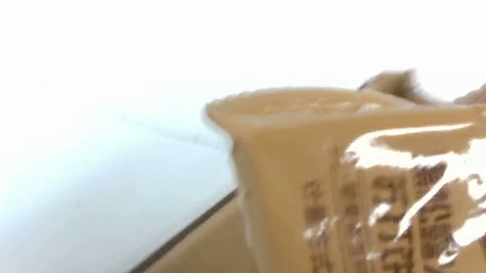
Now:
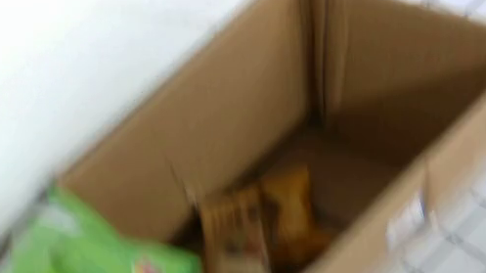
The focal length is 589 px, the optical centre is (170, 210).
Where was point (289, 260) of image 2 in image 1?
out of view
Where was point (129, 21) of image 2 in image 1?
[149, 193]
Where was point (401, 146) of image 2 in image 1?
out of view
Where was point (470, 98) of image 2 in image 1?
out of view
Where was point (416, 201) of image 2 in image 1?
out of view
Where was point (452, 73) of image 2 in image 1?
out of view
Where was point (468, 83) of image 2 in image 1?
out of view
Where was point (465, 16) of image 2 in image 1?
out of view
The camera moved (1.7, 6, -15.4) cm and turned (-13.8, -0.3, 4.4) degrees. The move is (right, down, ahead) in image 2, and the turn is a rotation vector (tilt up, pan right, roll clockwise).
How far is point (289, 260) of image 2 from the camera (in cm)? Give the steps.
Same point in image 1: out of view, so can't triangulate
Depth ≈ 50.6 cm
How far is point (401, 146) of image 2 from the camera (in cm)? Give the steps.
Same point in image 1: out of view, so can't triangulate
Depth ≈ 51.8 cm
